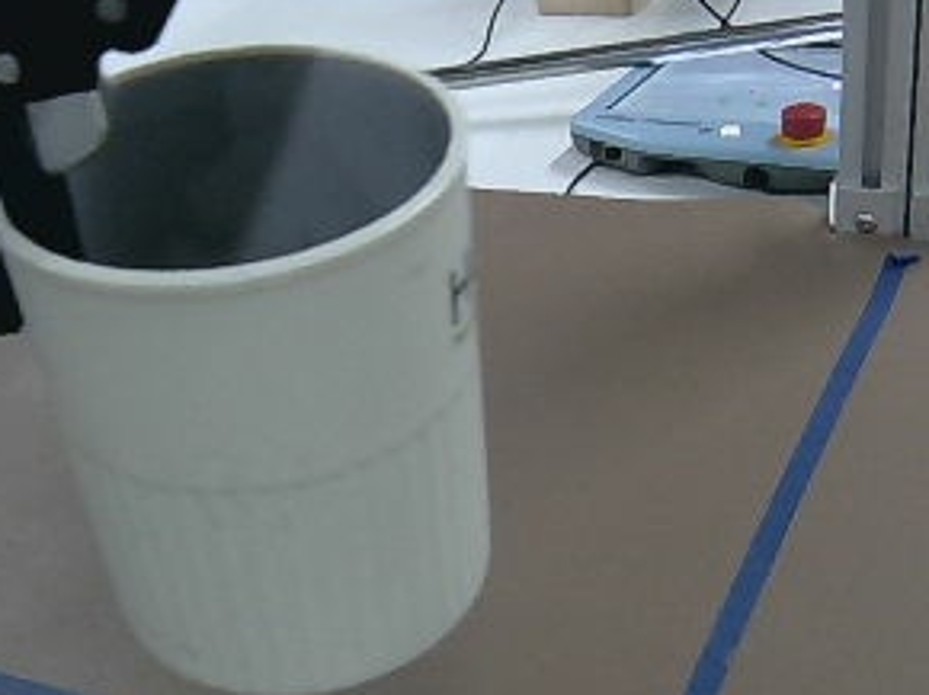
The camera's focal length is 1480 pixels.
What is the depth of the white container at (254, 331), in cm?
29.7
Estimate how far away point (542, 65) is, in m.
1.142
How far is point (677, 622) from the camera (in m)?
0.466
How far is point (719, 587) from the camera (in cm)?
47.8
